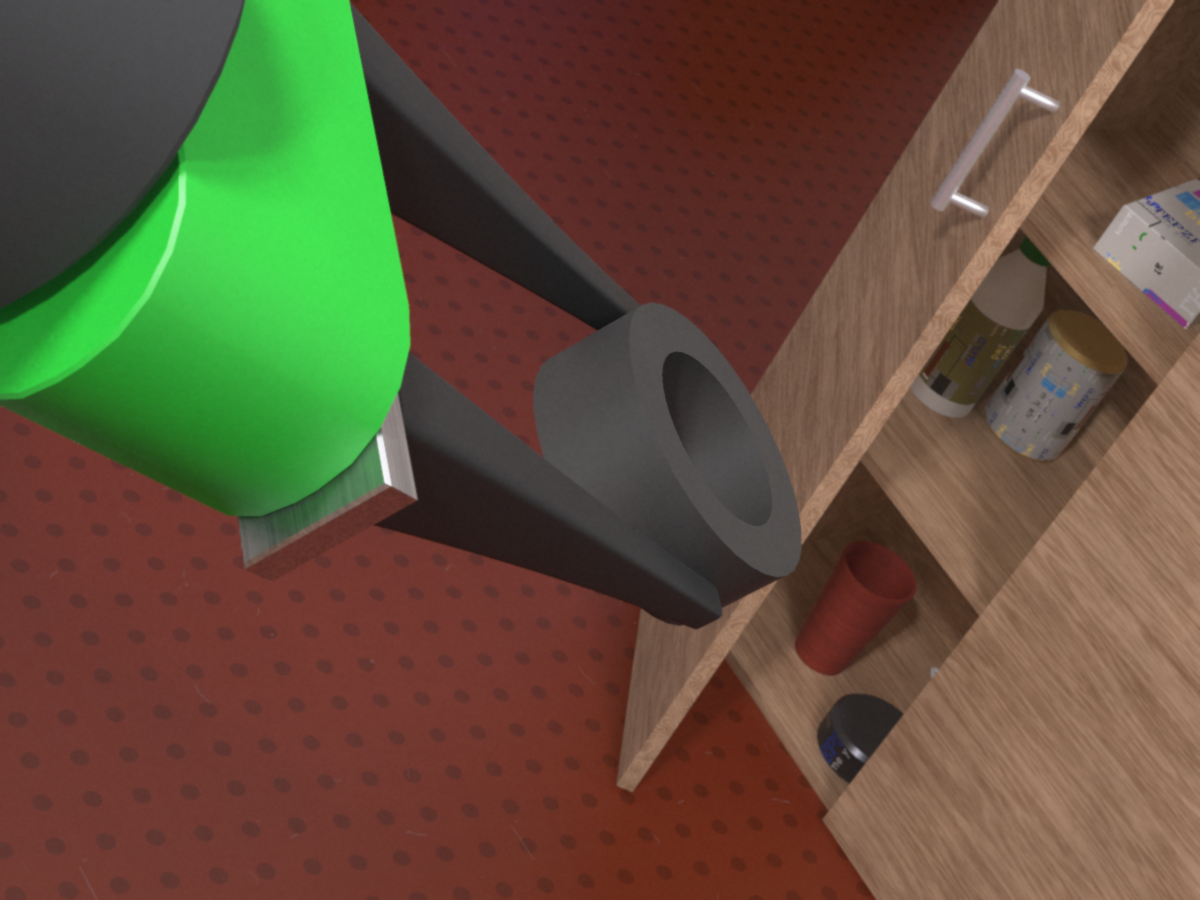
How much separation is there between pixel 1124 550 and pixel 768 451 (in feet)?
4.08

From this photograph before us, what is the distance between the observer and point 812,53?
9.379 ft

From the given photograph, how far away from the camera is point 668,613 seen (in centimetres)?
35.1

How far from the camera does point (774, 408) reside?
1776 mm

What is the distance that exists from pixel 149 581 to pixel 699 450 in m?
1.38

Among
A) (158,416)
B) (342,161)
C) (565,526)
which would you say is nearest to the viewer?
(158,416)

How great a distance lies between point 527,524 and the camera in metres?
0.31

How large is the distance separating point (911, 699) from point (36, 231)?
1.80 metres

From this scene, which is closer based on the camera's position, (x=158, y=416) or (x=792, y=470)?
(x=158, y=416)

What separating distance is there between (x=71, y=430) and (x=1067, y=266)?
4.684 ft

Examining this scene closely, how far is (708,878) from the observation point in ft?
5.71

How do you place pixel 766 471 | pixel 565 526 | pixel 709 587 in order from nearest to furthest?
pixel 565 526 → pixel 709 587 → pixel 766 471

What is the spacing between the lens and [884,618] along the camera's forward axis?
6.266ft

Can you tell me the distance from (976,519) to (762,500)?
1430 mm

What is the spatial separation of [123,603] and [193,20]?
4.903 feet

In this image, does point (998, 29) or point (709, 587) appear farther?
point (998, 29)

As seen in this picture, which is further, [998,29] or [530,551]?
[998,29]

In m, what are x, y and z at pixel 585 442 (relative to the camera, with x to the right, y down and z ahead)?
(-0.002, -0.001, 0.354)

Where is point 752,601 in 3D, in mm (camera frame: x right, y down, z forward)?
(110, 110, 1639)

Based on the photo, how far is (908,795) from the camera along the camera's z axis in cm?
176.3

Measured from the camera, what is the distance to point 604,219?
236.6cm

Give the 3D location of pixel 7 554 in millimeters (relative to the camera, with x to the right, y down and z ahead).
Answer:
(-439, 77, 1678)

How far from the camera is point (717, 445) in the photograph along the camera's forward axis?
388mm
